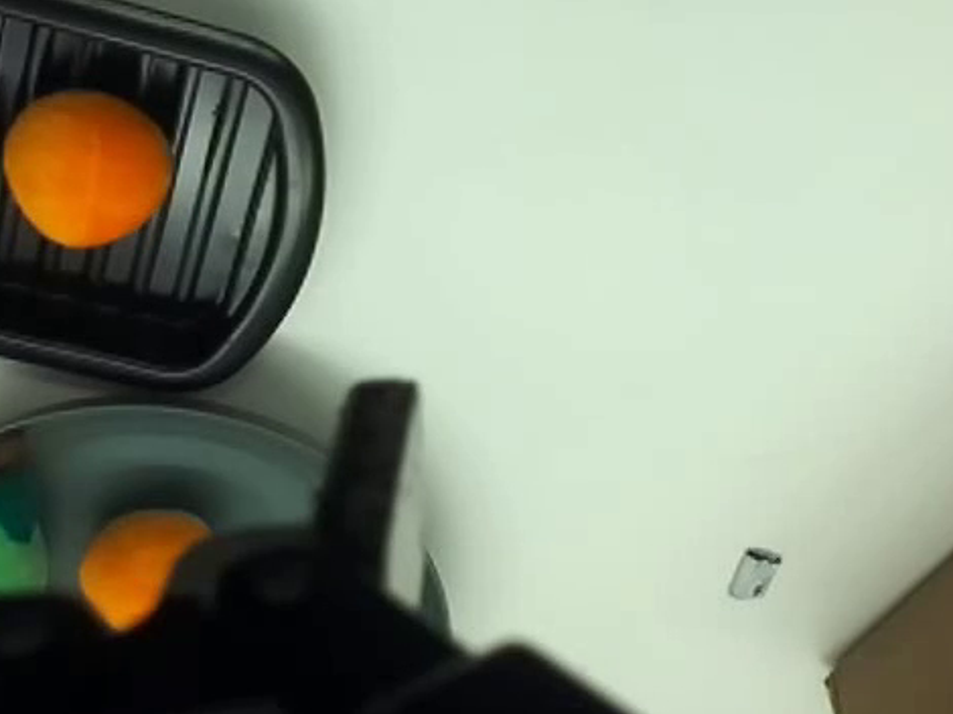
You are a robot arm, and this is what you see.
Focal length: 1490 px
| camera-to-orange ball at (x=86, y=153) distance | 52.2 centimeters |
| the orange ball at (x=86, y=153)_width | 5.7 centimeters |
